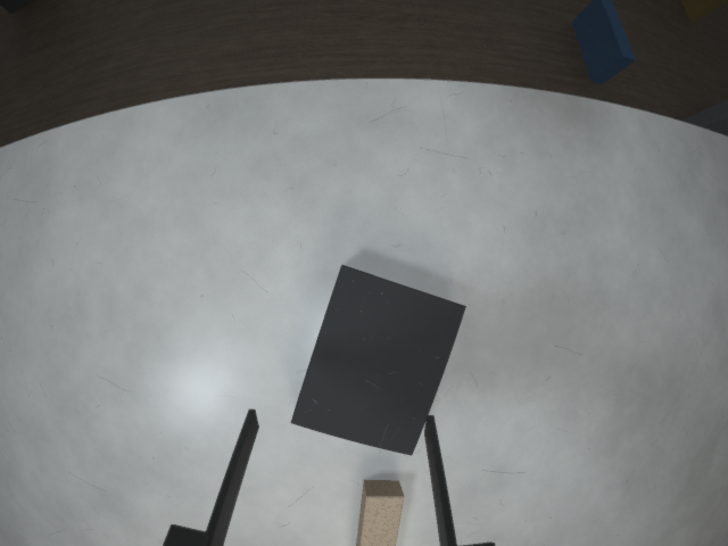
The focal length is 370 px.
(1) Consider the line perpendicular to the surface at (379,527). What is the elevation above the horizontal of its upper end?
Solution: 90 degrees
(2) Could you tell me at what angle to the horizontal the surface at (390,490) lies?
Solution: 89 degrees
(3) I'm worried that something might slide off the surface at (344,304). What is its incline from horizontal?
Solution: 0 degrees
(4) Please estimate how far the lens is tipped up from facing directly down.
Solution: 5 degrees
